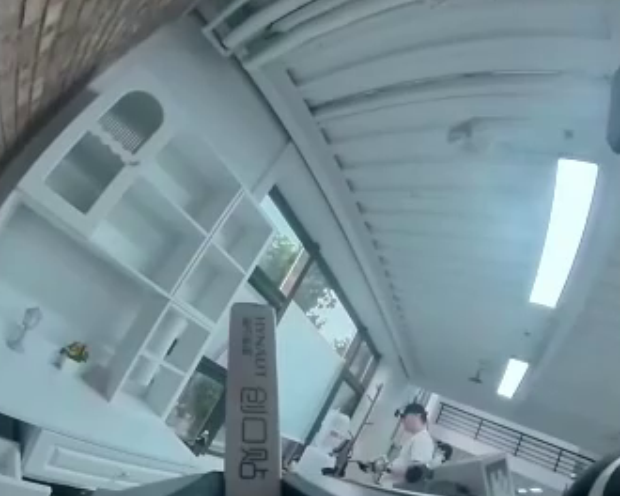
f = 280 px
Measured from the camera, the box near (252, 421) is 0.09 m away.
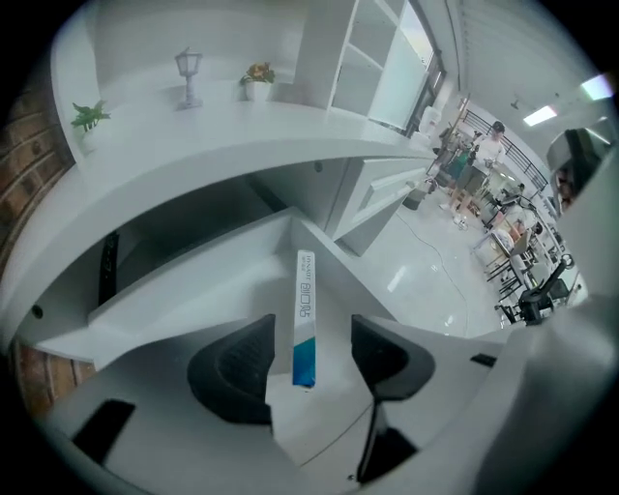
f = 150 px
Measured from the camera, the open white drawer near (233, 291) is 0.20 m away.
